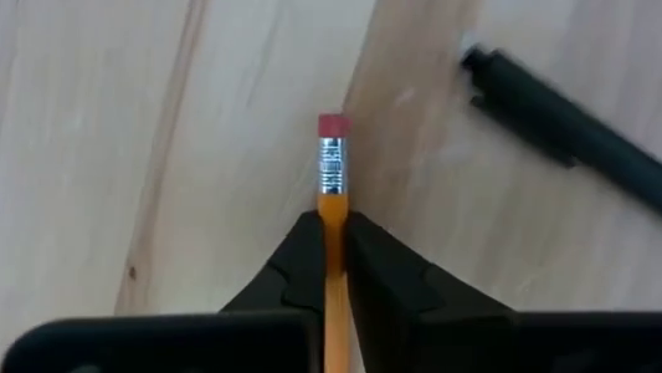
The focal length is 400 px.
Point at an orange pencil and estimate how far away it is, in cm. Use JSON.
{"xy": [333, 122], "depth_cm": 9.8}
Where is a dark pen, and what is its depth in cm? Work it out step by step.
Position in the image: (525, 106)
Opposite edges: (562, 163), (594, 117)
Size in pixels = √((594 - 562)² + (163 - 117)²) = 56 px
Actual size ≈ 1.2 cm
Distance = focal length × actual size / size in pixels = 400 × 1.2 / 56 = 8.6 cm
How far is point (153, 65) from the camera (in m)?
0.10
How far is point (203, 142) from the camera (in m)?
0.10
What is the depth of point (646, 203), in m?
0.09
